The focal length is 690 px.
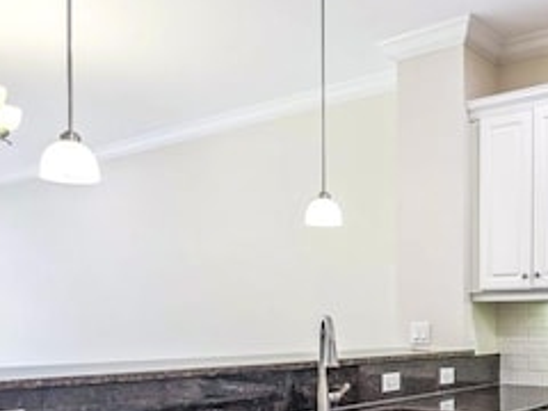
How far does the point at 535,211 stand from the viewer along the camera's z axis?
10.7 ft

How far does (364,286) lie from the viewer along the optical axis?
4397 millimetres

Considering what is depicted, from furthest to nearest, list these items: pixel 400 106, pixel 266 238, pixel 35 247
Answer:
pixel 35 247, pixel 266 238, pixel 400 106

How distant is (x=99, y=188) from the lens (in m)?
6.77

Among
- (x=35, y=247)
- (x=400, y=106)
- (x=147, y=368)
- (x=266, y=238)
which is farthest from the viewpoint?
(x=35, y=247)

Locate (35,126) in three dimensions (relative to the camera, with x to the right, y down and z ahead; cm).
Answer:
(-185, -58, 627)

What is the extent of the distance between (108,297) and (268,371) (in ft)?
13.8

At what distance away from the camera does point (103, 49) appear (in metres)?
4.43

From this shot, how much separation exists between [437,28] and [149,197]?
10.6ft

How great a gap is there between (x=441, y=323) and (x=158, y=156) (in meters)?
3.32

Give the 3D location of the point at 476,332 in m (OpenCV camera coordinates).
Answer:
(1.07, 0.67, 3.47)

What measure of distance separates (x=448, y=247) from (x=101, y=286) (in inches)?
153

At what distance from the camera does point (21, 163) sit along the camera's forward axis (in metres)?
7.52

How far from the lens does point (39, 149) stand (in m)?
7.01

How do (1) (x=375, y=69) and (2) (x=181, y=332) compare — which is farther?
(2) (x=181, y=332)

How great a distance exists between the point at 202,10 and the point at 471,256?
183 cm

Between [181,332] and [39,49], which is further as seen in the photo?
[181,332]

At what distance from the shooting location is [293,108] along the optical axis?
503cm

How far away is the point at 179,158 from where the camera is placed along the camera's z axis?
5.94 metres

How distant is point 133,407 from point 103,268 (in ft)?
14.8

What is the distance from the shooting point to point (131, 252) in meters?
6.27

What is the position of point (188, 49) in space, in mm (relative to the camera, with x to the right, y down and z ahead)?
(-441, -863, 4312)
